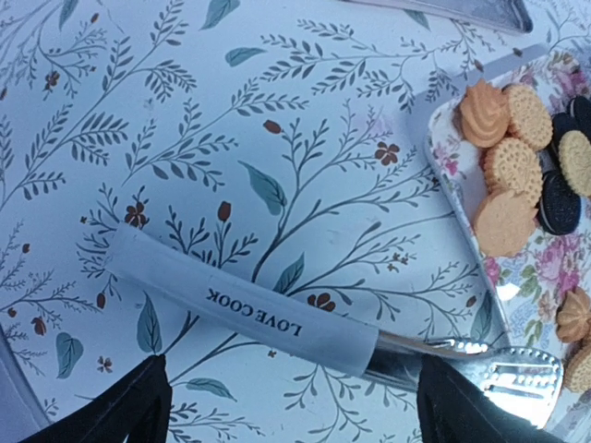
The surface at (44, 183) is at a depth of 5.7 inches.
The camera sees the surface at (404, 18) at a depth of 6.9 inches.
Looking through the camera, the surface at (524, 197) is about 5.6 inches away.
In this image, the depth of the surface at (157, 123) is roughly 6.1 inches.
